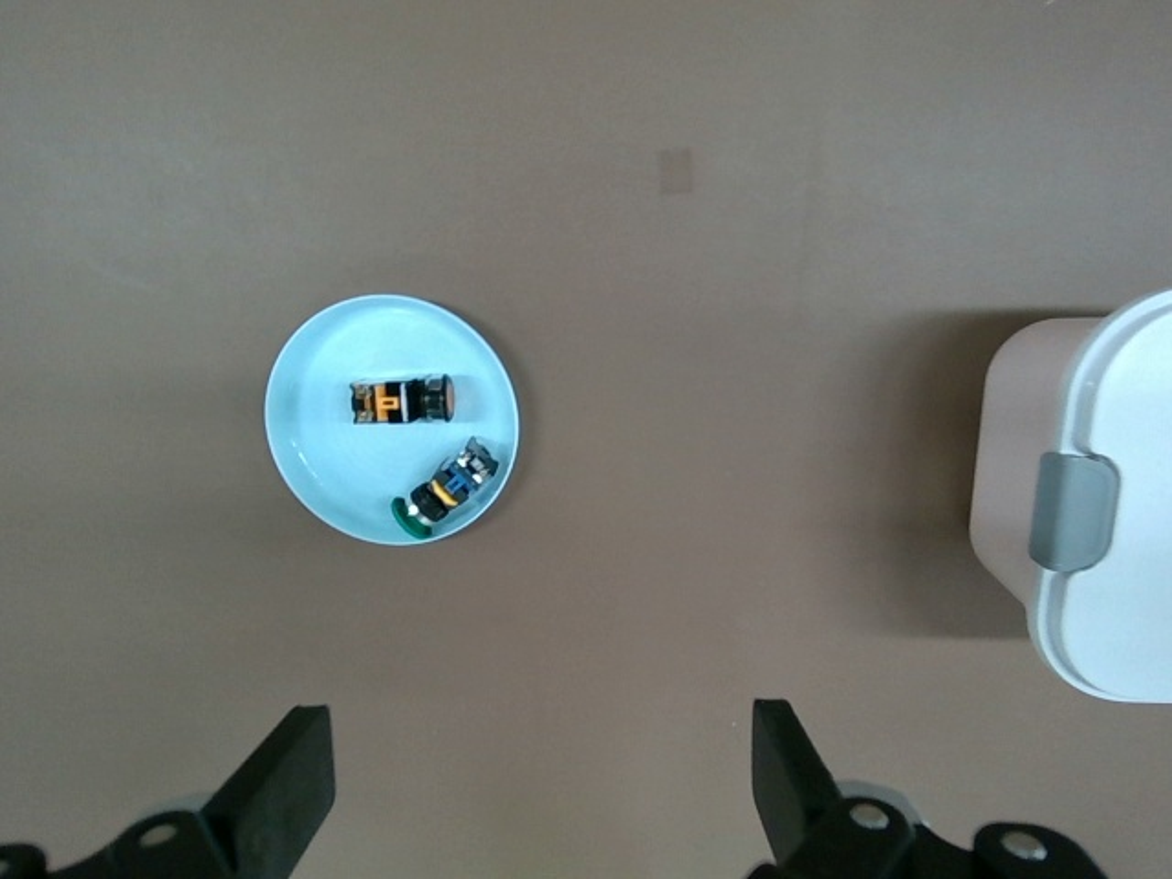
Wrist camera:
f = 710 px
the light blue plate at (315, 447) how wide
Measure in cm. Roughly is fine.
19 cm.
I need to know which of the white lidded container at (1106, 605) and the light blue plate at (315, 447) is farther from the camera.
The light blue plate.
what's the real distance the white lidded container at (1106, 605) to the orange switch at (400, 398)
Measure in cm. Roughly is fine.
45 cm.
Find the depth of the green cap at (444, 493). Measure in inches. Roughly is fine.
20 in.
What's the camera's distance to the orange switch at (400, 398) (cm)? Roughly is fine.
49 cm.
